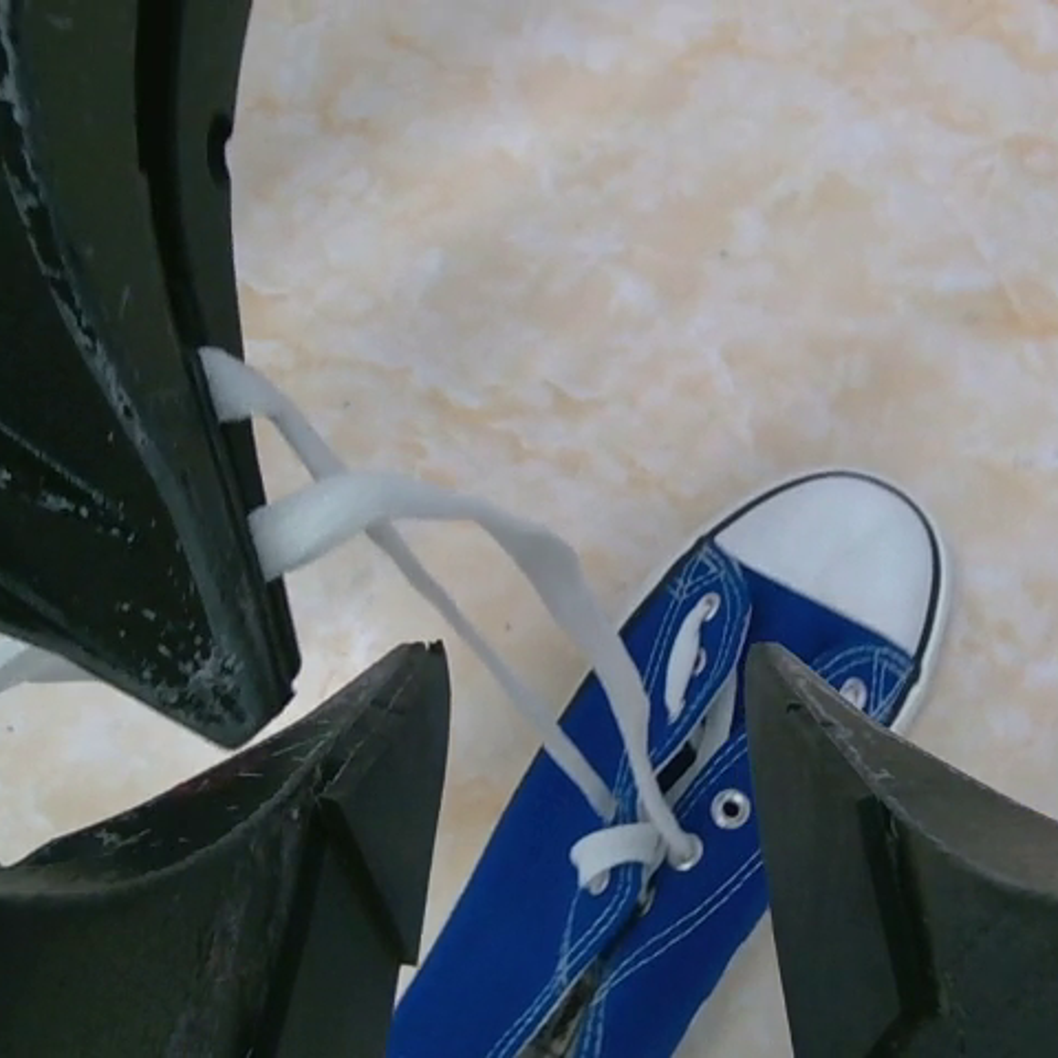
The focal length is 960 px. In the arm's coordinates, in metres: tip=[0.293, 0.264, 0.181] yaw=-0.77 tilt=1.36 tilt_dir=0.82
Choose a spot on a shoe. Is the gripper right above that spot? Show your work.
Shoe: pixel (578, 957)
Going straight down, the gripper lands at: (629, 812)
Gap right in the picture ≈ -0.013 m
Gap up in the picture ≈ -0.034 m
Picture right, in the arm's axes = (cos(yaw), sin(yaw)) = (cos(-0.77), sin(-0.77)) = (0.718, -0.696)
Picture up, in the arm's axes = (-sin(yaw), cos(yaw)) = (0.696, 0.718)
Move = gap right × picture right + gap up × picture up = -0.013 × (0.718, -0.696) + (-0.034) × (0.696, 0.718) = (-0.033, -0.015) m
Goal = tip + move = (0.293, 0.264) + (-0.033, -0.015) = (0.260, 0.249) m
Length of the move = √((-0.033)² + (-0.015)²) = 0.036 m
Lined up (within 0.02 m)? 0.036 ≥ 0.02, so no
